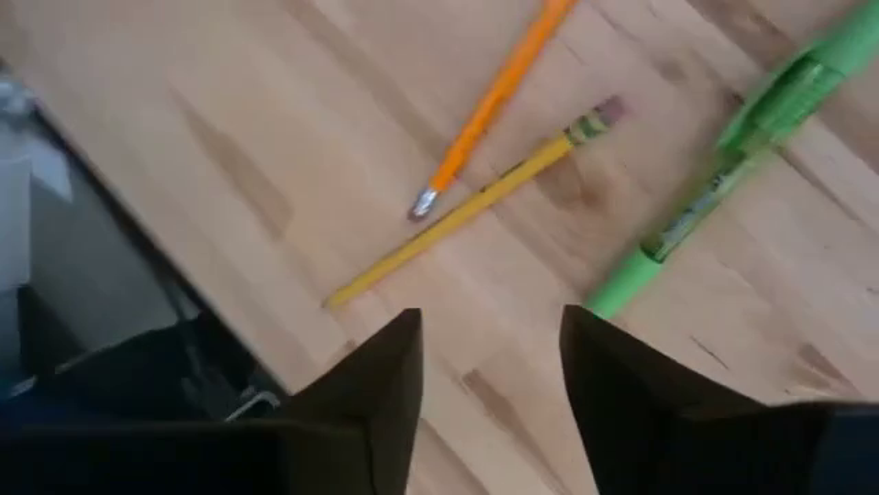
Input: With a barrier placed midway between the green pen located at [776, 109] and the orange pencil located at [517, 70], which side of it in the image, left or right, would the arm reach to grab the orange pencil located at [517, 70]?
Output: left
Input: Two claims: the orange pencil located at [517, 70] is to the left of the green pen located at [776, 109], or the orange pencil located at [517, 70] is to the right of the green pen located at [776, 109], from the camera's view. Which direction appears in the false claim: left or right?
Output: right
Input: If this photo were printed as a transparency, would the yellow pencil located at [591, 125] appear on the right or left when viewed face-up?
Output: right
